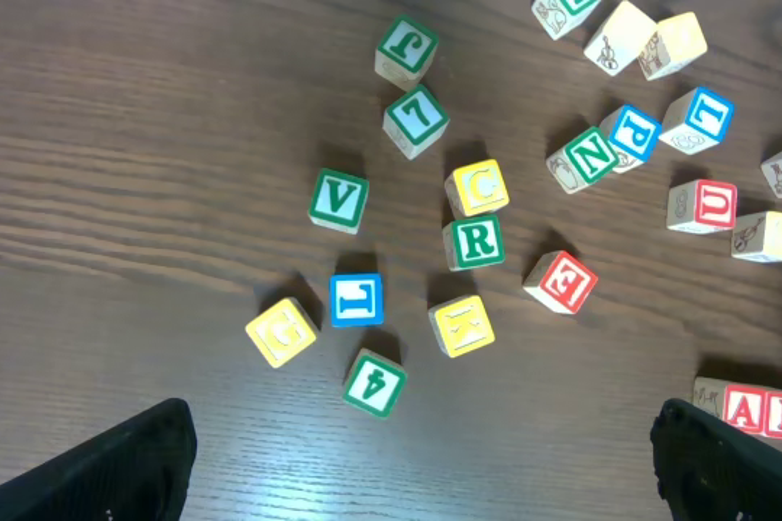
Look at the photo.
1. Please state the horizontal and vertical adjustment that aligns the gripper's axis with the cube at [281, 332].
79 millimetres to the left / 83 millimetres down
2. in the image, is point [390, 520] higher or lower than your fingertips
lower
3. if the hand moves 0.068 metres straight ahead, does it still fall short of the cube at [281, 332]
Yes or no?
yes
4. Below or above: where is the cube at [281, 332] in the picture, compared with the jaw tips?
above
